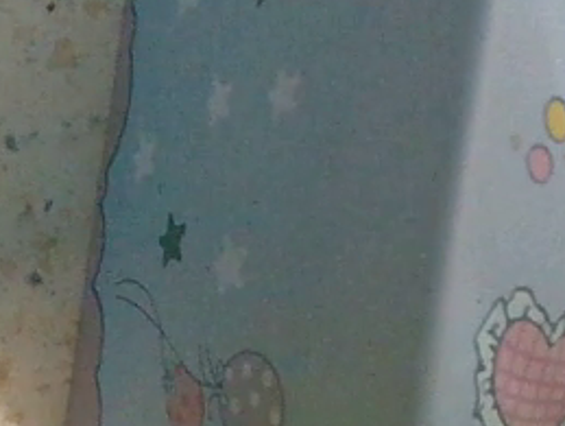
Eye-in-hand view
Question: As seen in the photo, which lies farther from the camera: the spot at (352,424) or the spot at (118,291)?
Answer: The spot at (118,291).

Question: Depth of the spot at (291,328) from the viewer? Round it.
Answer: 8 cm.

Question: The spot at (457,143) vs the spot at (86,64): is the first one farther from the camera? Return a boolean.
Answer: False

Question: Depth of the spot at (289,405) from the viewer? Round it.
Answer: 8 cm.

